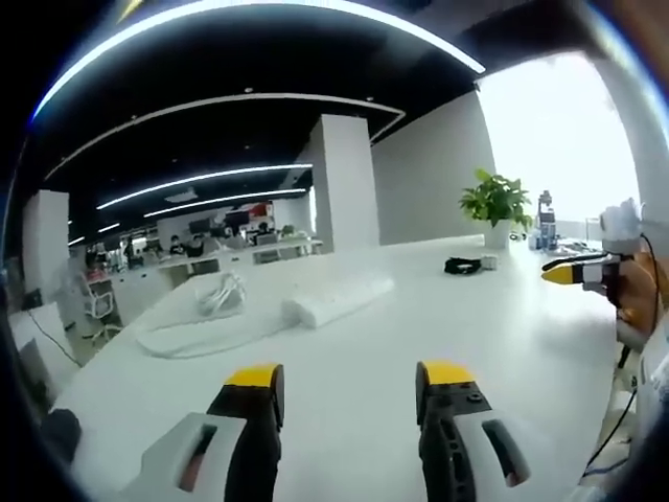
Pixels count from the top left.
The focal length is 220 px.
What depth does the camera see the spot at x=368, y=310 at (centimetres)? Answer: 34.5 centimetres or so.
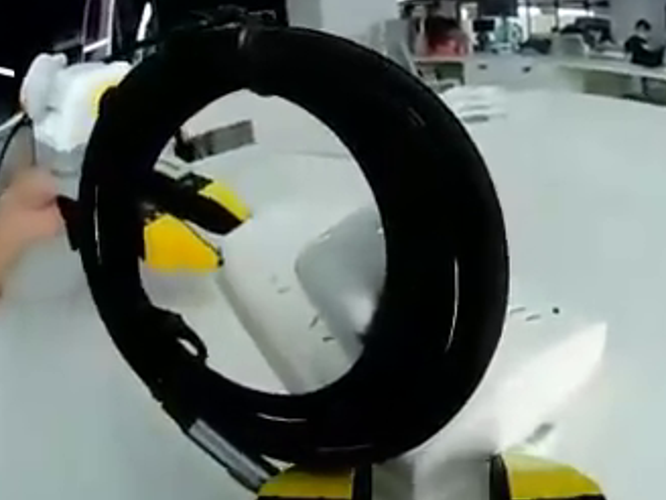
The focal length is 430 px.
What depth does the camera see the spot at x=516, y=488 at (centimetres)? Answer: 7.9 centimetres or so.
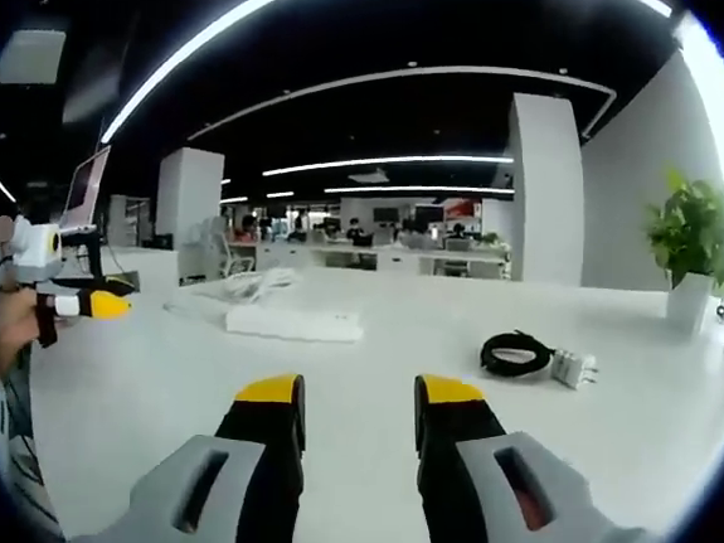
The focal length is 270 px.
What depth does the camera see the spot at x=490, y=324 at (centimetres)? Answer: 47.7 centimetres or so.
